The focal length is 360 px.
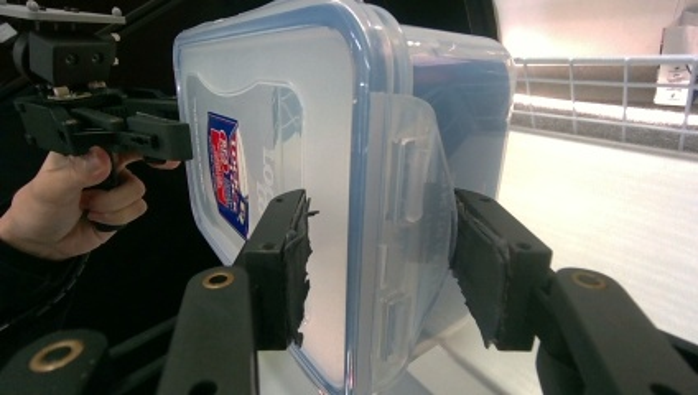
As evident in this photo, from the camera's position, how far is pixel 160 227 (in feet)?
3.919

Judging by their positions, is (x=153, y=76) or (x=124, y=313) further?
(x=124, y=313)

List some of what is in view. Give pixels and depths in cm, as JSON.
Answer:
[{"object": "container", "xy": [280, 99], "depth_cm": 12.8}]

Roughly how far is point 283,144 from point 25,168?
115.7cm

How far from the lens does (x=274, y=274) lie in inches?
2.78

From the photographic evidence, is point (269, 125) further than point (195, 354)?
Yes

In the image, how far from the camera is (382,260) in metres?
0.092

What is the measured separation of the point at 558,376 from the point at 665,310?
0.344 metres

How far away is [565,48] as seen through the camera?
1428mm

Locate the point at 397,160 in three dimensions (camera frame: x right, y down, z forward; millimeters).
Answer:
(12, -9, 86)

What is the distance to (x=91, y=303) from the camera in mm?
1129

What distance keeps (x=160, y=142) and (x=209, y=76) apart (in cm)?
6.0

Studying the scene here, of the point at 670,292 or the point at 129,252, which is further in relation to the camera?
the point at 129,252

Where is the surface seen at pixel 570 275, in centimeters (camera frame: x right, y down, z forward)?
(4.2, 1.5, 6.7)

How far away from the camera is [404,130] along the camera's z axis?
0.085 m

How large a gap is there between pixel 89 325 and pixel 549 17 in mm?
1999

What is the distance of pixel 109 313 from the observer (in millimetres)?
1171

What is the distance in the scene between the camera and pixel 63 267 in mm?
307
